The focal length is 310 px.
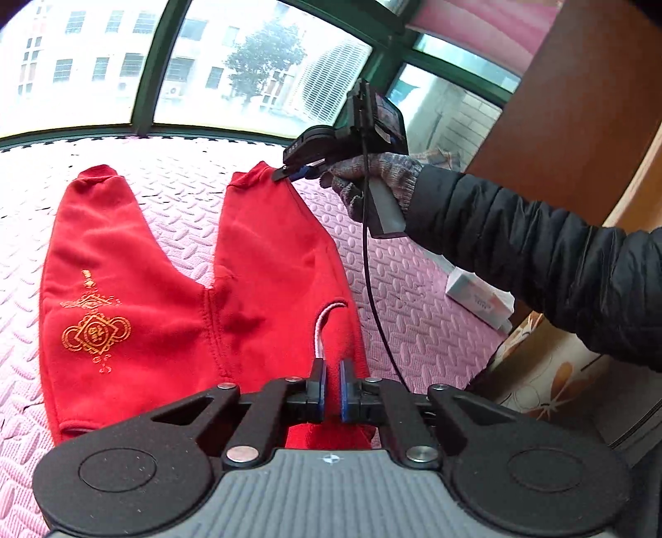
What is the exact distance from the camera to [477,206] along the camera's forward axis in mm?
271

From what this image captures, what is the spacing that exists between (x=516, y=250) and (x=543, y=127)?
1.340ft

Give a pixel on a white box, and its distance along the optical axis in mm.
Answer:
(476,298), 483 mm

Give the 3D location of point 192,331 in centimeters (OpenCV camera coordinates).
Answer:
(-11.9, 3.4, 24.1)

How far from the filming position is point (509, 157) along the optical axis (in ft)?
1.652

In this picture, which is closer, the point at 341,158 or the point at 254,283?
the point at 254,283

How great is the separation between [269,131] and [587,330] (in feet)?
2.862

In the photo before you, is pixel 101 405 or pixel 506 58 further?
pixel 506 58

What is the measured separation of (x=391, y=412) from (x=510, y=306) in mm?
478

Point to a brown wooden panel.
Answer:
(579,104)

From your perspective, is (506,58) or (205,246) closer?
(205,246)

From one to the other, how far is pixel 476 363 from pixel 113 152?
2.377 ft

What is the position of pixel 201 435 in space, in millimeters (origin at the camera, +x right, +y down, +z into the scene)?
(-32, 35, 65)

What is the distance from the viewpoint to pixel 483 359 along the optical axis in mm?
419

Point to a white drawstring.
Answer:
[318,332]

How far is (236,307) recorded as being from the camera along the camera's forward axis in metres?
0.275

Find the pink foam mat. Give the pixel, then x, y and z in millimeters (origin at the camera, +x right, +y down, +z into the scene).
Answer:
[174, 199], at (-236, -138, 401)

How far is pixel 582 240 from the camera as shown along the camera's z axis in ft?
0.735

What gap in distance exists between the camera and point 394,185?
0.305 meters

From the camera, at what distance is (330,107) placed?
844 mm

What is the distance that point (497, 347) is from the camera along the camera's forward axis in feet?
1.509
